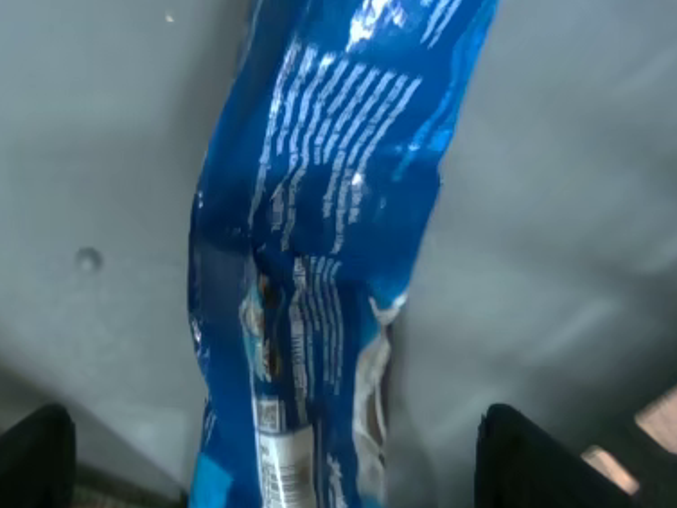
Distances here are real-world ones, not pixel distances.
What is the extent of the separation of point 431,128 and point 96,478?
0.420 feet

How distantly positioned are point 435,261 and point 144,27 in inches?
3.60

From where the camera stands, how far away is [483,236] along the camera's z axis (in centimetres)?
15.3

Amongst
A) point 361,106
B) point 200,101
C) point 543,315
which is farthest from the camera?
point 543,315

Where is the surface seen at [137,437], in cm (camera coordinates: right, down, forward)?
(-5.5, 5.0, 15.5)

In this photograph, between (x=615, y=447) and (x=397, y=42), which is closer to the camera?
(x=397, y=42)

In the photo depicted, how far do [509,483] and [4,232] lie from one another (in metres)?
0.125

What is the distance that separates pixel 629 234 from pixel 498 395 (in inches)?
2.11

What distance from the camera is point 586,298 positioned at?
0.526 ft

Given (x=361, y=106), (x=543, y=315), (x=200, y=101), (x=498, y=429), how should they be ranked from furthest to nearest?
(x=543, y=315) > (x=200, y=101) > (x=361, y=106) > (x=498, y=429)

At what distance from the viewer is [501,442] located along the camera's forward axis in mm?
85

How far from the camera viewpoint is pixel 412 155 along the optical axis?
121 millimetres

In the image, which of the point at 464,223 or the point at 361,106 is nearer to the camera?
the point at 361,106

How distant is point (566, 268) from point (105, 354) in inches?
4.80

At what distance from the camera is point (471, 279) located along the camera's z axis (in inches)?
6.12

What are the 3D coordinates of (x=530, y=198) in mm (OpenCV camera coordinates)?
(48, -14, 152)

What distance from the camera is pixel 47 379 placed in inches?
5.82

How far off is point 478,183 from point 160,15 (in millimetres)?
87

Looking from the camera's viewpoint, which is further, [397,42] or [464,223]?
[464,223]

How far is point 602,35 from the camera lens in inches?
5.71

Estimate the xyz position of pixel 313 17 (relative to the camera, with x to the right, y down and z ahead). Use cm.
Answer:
(-0.5, -4.2, 10.2)

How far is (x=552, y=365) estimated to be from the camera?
16.4 centimetres

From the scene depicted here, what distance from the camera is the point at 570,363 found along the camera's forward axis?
6.46 inches
